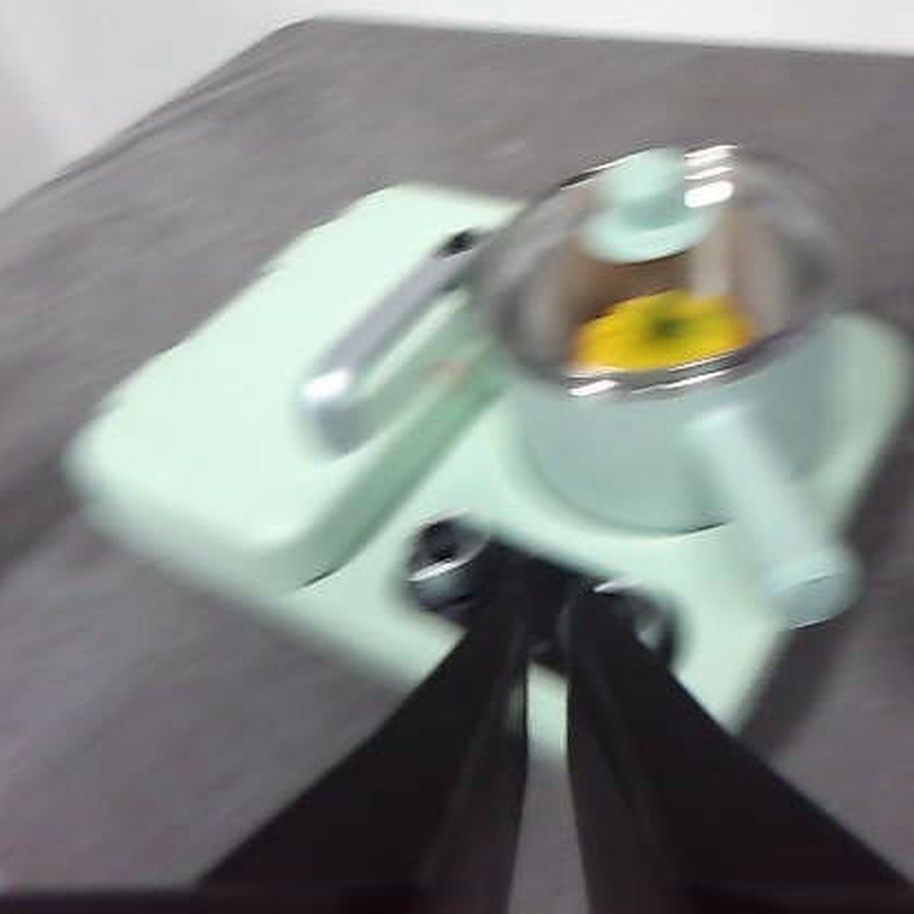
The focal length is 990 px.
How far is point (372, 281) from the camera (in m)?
0.547
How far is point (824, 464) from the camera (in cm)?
43.7
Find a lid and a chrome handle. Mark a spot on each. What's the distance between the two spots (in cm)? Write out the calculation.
Lid: pixel (670, 268), depth ≈ 42.3 cm
Chrome handle: pixel (332, 400), depth ≈ 44.2 cm
Gap in the image plane ≈ 15.8 cm
Depth gap = 44.2 - 42.3 = 1.9 cm
Straight-line distance = √(gap in the image plane² + depth gap²) = √(15.8² + 1.9²) = 15.9 cm
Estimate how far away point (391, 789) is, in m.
0.077
